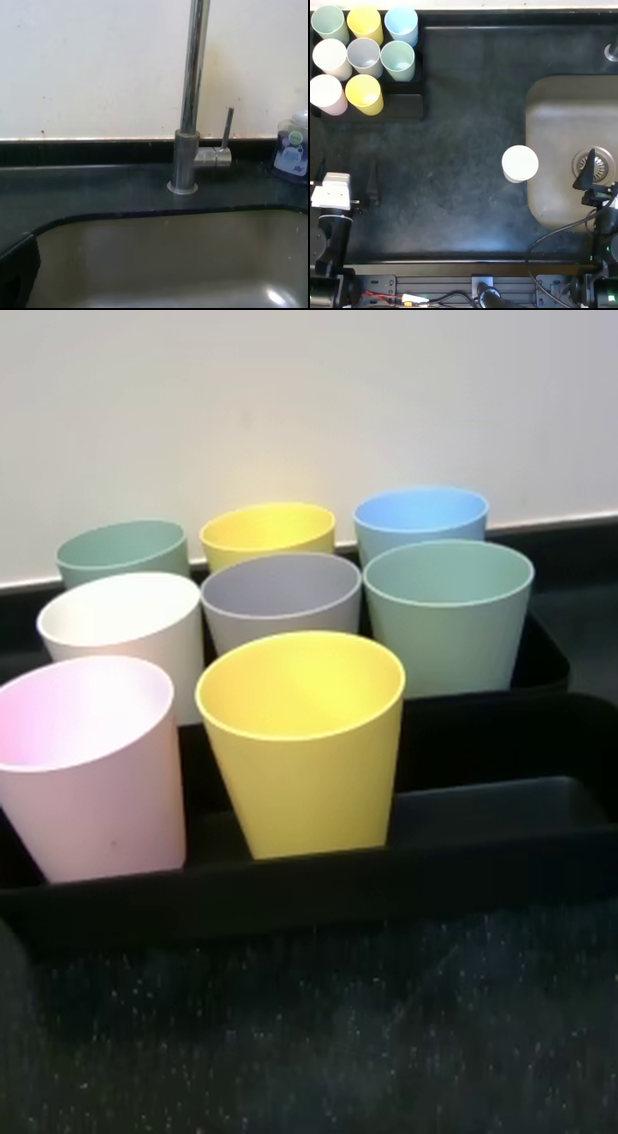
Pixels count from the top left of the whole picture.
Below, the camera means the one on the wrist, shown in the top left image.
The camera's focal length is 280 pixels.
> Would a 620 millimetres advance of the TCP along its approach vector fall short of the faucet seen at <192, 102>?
No
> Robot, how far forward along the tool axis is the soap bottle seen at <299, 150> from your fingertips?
It's 356 millimetres.
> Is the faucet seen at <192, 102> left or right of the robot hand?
My answer: right.
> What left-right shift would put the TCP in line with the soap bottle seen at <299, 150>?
I'd say 207 millimetres right.
